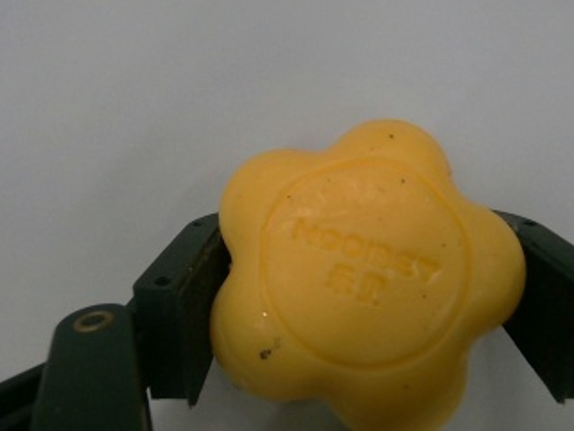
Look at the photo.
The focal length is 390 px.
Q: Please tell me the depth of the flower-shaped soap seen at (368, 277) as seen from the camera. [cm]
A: 6.1
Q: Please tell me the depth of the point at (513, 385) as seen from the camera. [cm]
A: 9.3
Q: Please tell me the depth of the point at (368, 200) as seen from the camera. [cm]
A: 6.3
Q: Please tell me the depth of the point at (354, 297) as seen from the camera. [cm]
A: 6.0
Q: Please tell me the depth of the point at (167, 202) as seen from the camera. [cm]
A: 11.5
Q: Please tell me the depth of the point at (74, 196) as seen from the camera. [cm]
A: 11.8
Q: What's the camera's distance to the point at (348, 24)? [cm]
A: 12.5
